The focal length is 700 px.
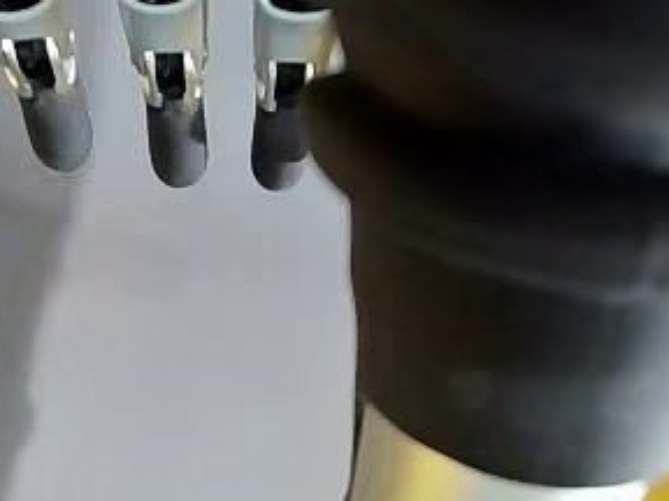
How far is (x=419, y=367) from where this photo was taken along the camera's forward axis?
0.075 meters

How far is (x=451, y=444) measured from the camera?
0.116m

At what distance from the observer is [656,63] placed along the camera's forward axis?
0.177ft

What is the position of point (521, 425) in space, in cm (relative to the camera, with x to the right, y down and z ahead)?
(2.7, 2.6, 10.3)

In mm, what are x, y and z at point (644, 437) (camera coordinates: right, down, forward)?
(32, 20, 75)

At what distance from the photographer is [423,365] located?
0.074m

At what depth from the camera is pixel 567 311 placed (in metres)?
0.063

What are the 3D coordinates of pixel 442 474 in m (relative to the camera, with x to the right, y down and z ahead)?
(0.019, 0.039, 0.121)

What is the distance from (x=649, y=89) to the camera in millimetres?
55

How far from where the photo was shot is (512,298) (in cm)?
6.4

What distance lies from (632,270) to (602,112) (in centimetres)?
1.4

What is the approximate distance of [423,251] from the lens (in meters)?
0.065

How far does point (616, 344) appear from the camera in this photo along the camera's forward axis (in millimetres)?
68

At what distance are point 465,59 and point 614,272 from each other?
0.83 inches
